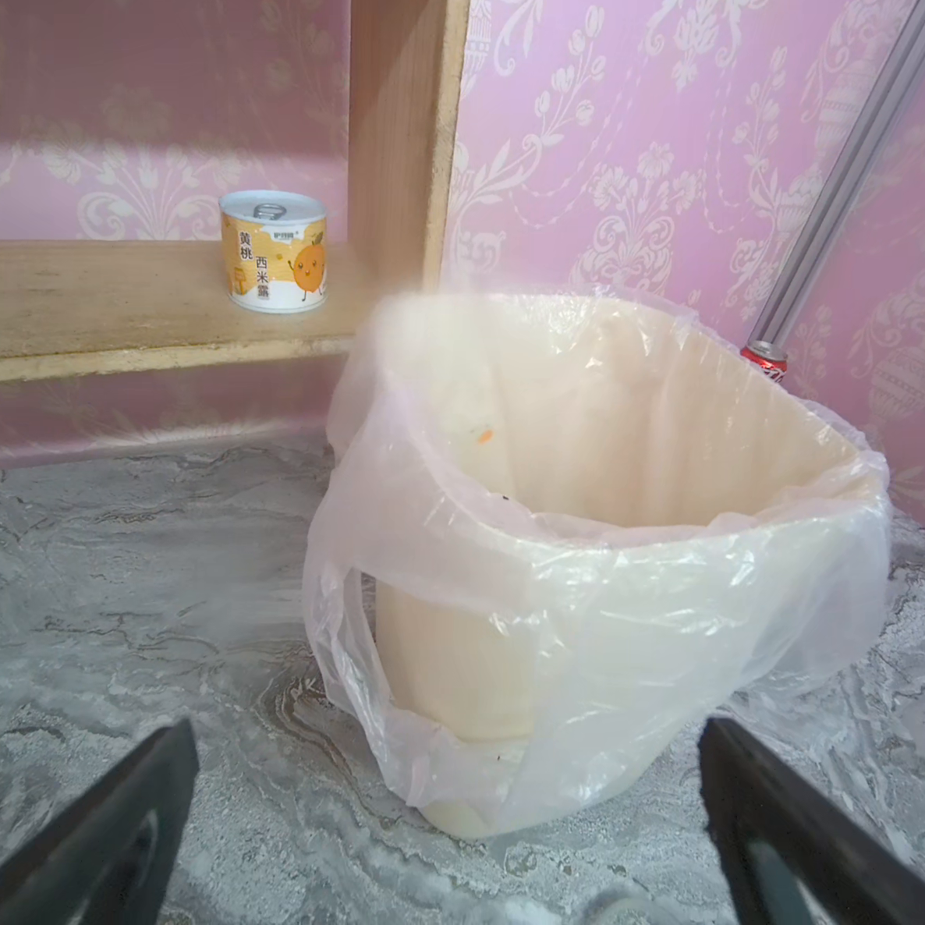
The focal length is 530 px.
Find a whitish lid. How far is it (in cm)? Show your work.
Position in the image: (278, 208)
Edge pixels: (220, 204), (326, 211)
Span in the image = √((326 - 220)² + (211 - 204)²) = 106 px
Physical span ≈ 7.2 cm
Depth = focal length × physical span / span in the image = 530 × 7.2 / 106 = 36.0 cm
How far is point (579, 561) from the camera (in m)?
0.163
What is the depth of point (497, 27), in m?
0.503
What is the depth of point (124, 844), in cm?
7.4
